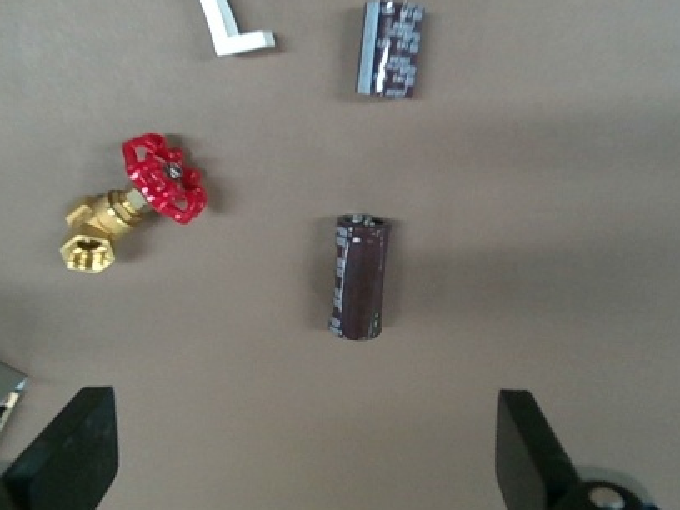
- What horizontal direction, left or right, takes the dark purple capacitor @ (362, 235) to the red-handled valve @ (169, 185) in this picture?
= left
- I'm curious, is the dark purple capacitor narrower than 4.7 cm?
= Yep
